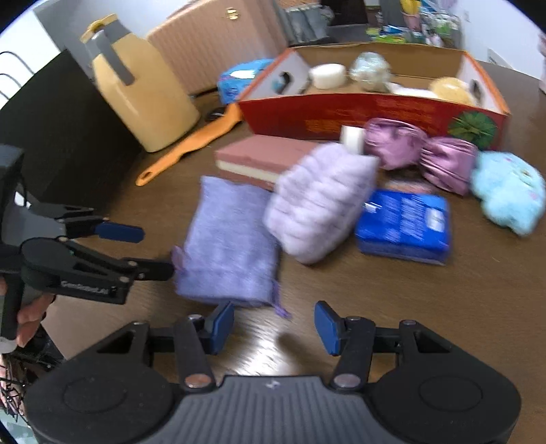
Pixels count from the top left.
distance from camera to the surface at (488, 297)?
14.7 cm
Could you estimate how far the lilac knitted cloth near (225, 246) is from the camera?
22.1 cm
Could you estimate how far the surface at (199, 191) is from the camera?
32.6 cm
